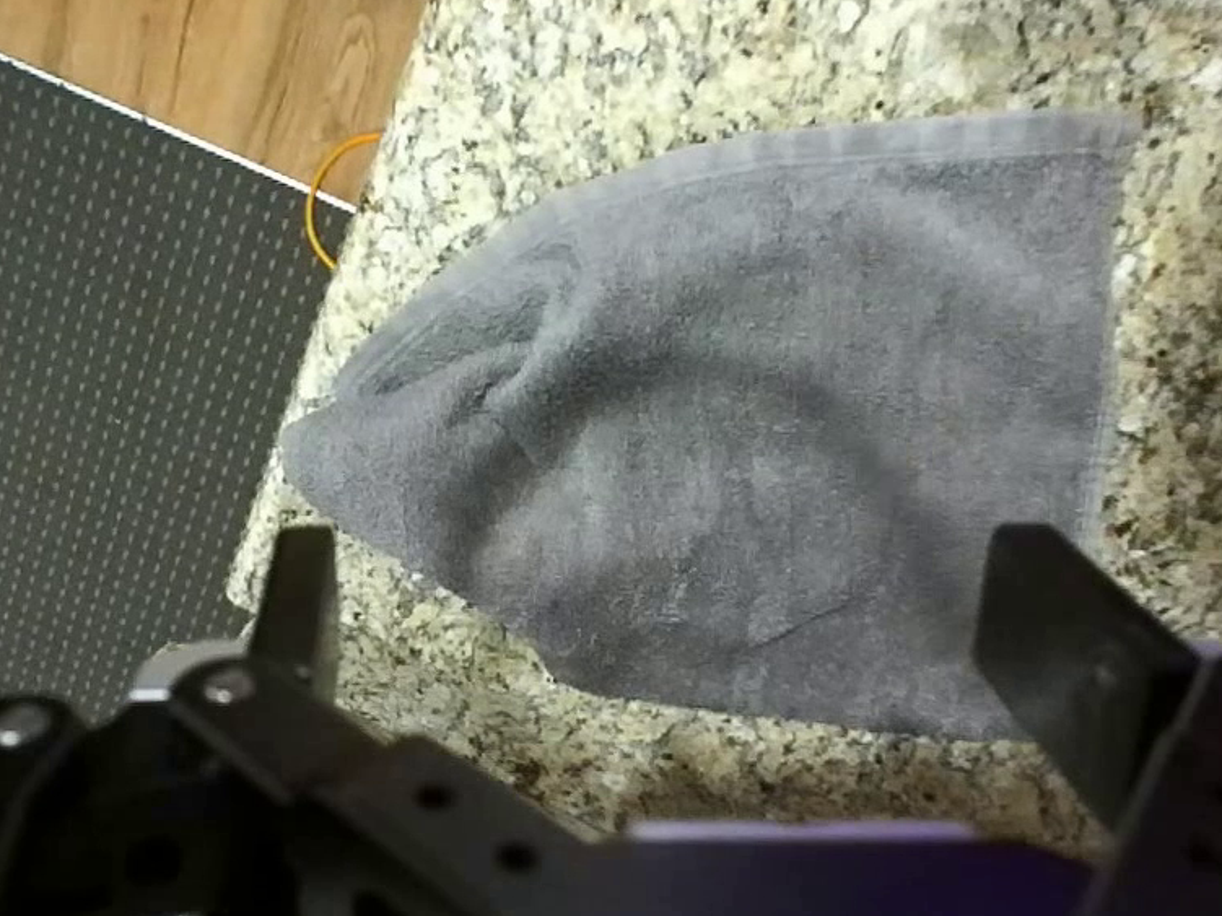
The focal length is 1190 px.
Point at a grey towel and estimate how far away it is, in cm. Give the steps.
Pixel: (693, 425)
Edge pixels: (345, 367), (1102, 431)
Size in the image = √((1102 − 345)² + (431 − 367)²) = 760 px
Actual size ≈ 36.7 cm
Distance from the camera = focal length × actual size / size in the image = 1190 × 36.7 / 760 = 57.5 cm
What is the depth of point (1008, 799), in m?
0.637
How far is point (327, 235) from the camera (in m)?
1.491
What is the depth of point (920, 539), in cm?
58.4
